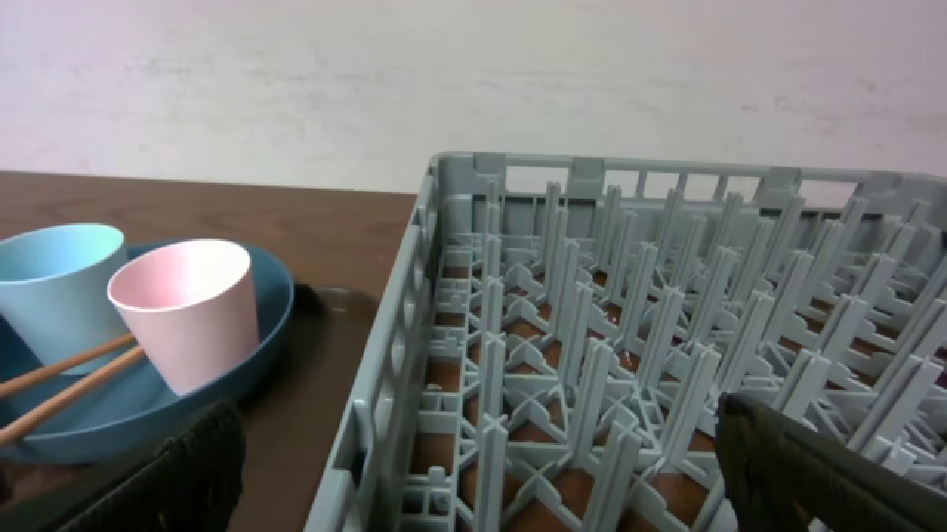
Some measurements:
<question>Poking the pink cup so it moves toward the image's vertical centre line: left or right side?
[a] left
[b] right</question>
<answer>a</answer>
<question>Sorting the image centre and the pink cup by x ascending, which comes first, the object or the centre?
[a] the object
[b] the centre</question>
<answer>a</answer>
